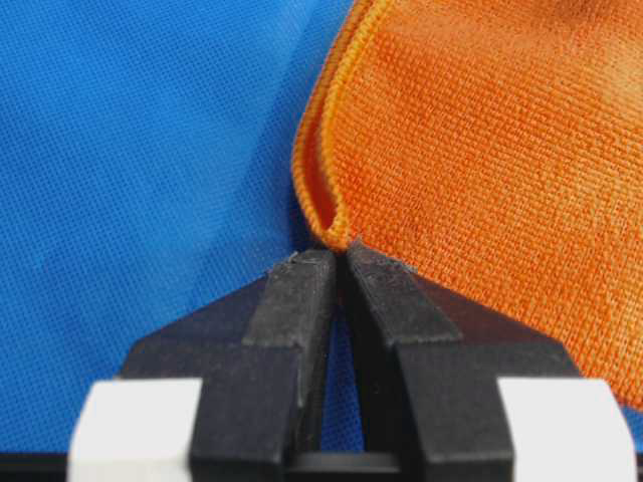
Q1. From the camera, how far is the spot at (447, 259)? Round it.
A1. 16 cm

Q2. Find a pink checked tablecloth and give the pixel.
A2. no pink checked tablecloth in view

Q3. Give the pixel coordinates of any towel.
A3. (482, 152)

